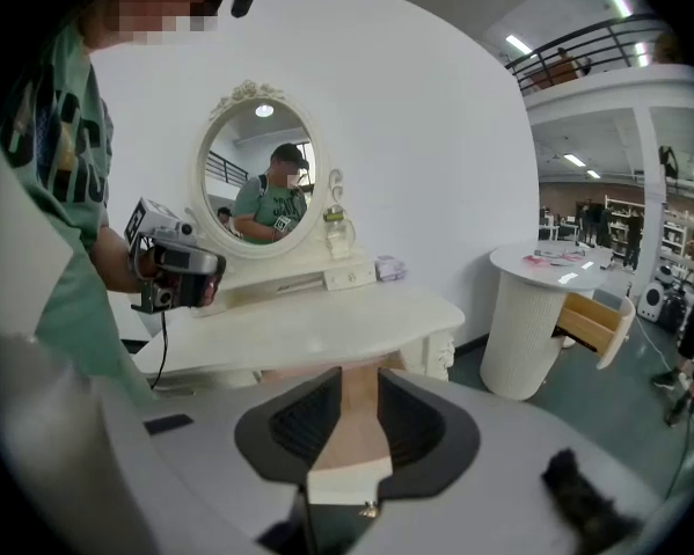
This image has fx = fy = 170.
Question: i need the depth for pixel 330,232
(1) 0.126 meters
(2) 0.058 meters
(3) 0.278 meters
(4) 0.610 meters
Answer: 4

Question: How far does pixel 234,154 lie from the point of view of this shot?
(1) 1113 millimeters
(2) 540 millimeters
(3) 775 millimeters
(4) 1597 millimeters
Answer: 2

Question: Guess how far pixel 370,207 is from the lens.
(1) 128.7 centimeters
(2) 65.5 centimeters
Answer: 2

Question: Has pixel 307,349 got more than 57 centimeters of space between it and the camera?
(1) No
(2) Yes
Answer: 1

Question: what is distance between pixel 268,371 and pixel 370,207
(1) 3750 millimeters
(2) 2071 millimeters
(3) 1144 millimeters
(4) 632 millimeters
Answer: 4

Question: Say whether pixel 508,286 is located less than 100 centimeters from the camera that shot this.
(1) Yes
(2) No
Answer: 1

